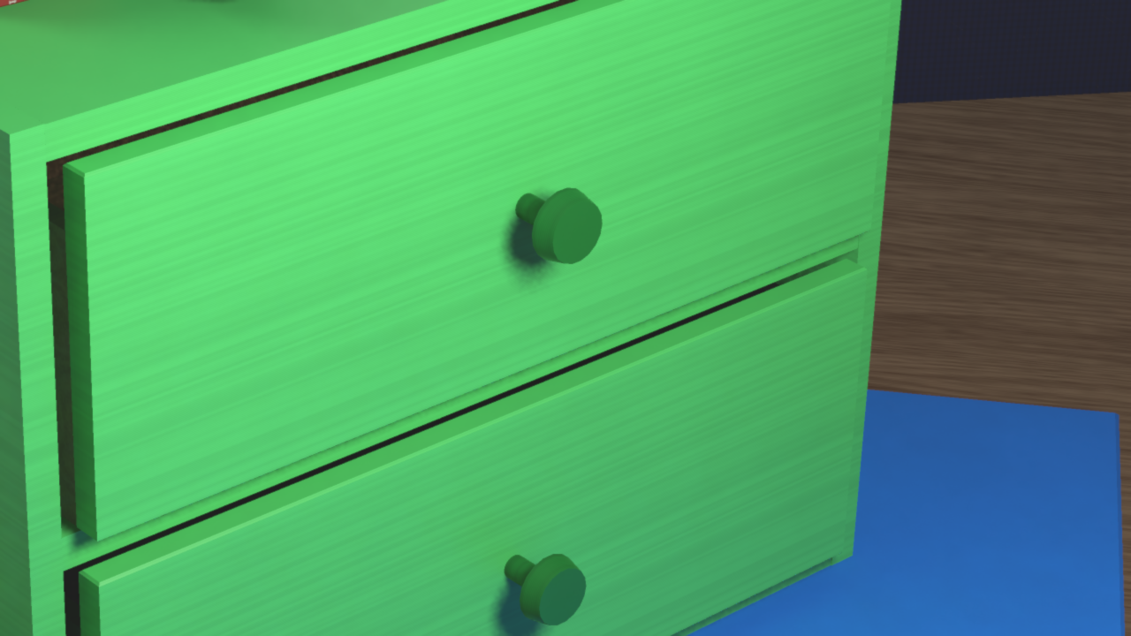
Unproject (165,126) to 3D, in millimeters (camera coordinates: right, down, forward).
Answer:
(-168, -80, 1404)

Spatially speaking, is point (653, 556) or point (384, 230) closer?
point (384, 230)

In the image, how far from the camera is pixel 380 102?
1.141m

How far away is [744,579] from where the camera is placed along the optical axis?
1389 mm

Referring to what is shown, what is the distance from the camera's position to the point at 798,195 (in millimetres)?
1318

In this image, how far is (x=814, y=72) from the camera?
1.296 m

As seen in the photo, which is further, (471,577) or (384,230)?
(471,577)

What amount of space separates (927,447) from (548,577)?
1.107ft

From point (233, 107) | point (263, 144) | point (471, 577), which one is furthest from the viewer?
point (233, 107)

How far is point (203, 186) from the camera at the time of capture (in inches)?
43.31

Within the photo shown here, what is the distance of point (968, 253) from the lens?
11.782ft

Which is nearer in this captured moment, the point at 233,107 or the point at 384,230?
the point at 384,230

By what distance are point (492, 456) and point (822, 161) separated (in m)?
0.185

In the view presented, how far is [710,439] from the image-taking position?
1.338 m

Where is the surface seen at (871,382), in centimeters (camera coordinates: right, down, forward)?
(30.4, 6.5, 332.7)

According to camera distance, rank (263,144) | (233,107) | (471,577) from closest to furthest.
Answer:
(263,144)
(471,577)
(233,107)

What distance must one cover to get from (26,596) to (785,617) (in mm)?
392

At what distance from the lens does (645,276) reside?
4.173 feet

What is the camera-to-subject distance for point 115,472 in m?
1.121

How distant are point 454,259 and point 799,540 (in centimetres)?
27.5

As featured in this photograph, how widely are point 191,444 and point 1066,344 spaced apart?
2.360 meters

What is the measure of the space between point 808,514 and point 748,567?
0.036 m

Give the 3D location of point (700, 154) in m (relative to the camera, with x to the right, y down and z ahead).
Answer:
(0.051, -0.062, 1.267)
